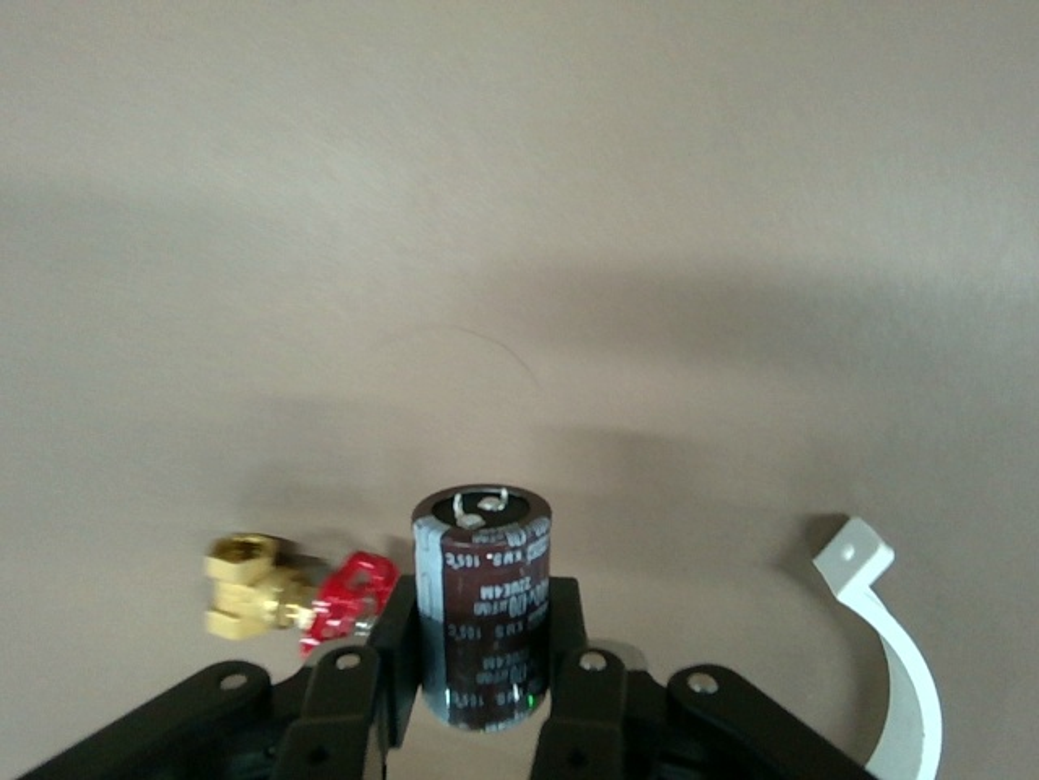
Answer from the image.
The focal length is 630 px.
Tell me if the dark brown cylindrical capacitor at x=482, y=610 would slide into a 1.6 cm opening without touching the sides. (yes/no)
No
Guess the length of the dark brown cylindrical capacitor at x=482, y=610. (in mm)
53 mm
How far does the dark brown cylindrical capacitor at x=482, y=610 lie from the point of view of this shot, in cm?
12.9 cm
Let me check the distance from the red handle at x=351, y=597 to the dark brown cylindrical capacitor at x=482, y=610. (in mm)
107 mm
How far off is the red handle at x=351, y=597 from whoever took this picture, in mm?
219 mm
